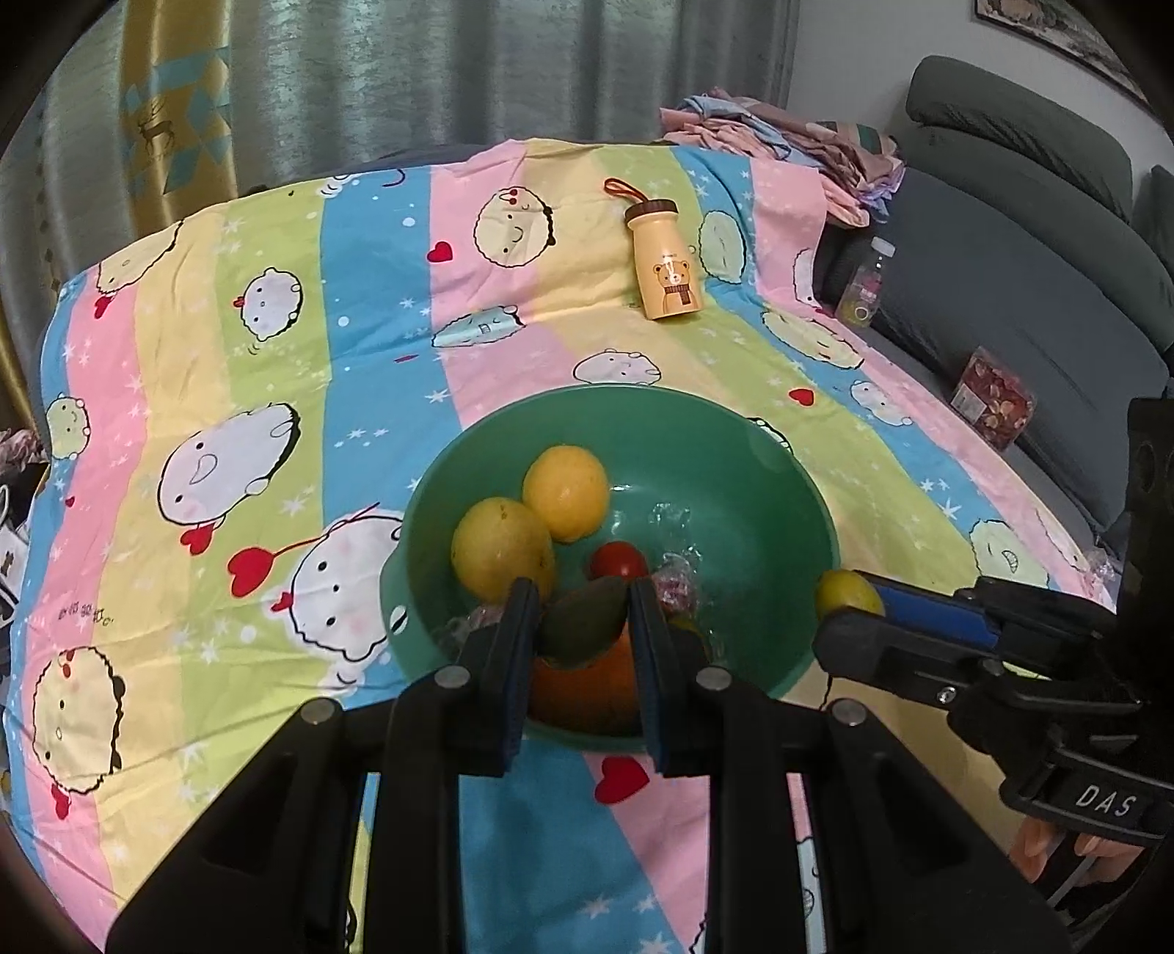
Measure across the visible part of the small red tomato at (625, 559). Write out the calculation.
Actual size ~ 3.1 cm
Opposite edges: (589, 561), (645, 559)
Size in the image = sqrt((645 - 589)**2 + (561 - 559)**2) = 56 px
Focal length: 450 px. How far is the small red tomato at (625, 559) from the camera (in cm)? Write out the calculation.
Depth = focal length * actual size / size in the image = 450 * 3.1 / 56 = 24.9 cm
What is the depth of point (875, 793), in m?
0.045
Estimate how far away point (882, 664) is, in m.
0.086
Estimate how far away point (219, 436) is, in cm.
32.8
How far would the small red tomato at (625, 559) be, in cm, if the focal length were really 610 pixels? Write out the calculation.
Depth = focal length * actual size / size in the image = 610 * 3.1 / 56 = 33.8 cm
